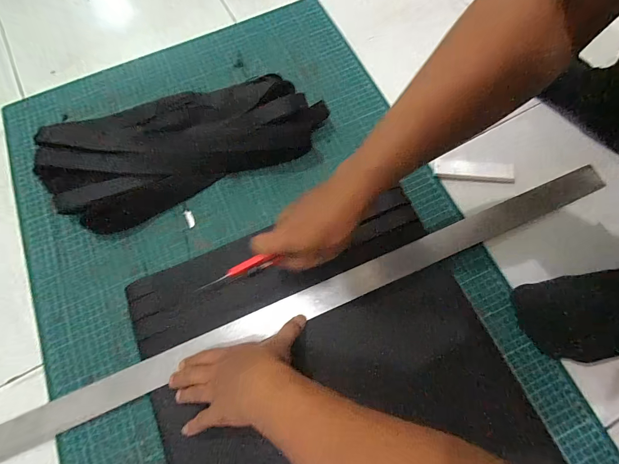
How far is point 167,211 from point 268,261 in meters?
0.21

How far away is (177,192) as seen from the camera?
47.7 cm

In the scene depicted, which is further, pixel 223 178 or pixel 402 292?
pixel 223 178

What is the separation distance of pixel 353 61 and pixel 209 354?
51.9 centimetres

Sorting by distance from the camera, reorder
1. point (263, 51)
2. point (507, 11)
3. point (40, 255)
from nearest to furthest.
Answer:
point (507, 11), point (40, 255), point (263, 51)

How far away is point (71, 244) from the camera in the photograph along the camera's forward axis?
0.46 metres

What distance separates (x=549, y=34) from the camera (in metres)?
0.23

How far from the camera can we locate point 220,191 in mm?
478

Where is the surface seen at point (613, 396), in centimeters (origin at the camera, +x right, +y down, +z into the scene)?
(37.0, 20.0, 38.1)

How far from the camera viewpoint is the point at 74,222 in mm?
466

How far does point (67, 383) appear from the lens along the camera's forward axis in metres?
0.40

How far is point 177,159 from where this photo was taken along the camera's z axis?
18.49 inches

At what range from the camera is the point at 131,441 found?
0.38m

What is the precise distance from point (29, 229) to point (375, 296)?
20.40 inches

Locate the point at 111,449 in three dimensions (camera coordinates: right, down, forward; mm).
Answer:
(-239, 263, 378)

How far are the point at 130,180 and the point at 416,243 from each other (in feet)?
1.39

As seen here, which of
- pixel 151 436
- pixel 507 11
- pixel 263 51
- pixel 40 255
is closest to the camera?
pixel 507 11

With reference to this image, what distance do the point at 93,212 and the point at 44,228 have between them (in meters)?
0.08

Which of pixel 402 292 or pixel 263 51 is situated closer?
pixel 402 292

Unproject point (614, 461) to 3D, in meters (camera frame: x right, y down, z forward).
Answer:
(0.343, 0.258, 0.352)

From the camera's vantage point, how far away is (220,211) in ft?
1.54

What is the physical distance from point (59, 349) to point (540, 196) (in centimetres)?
70.1

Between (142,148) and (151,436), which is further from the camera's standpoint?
(142,148)
